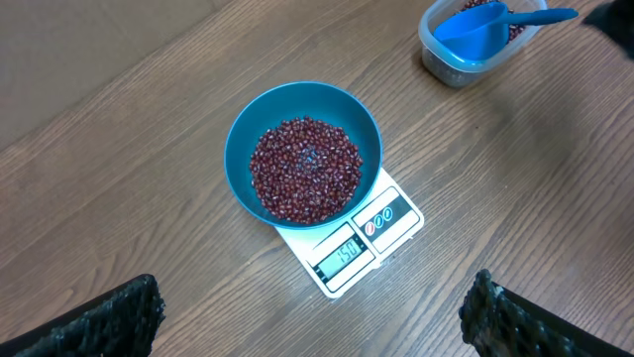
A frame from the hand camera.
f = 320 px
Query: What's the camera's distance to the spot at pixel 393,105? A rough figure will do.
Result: About 0.47 meters
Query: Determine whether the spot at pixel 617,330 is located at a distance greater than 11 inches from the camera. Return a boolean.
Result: True
